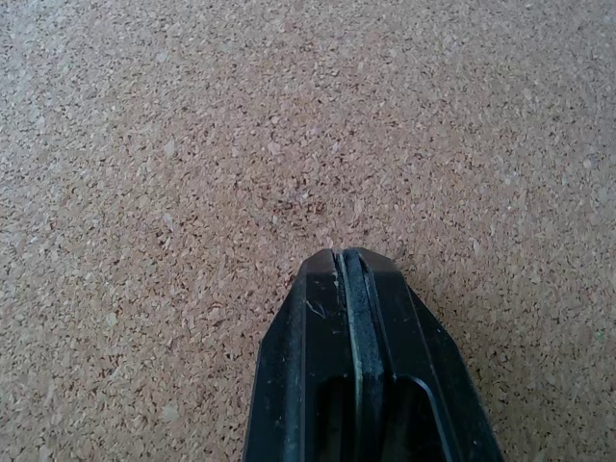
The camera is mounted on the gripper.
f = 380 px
The real-world distance between pixel (82, 270) and pixel (357, 33) is approximately 4.8 inches.
In the depth comparison of pixel (403, 329) and pixel (543, 195), the closer one is pixel (403, 329).
By my estimate, pixel (357, 33) is 5.4 inches from the camera.
Between pixel (196, 65) and pixel (371, 440), the distance is 4.9 inches.
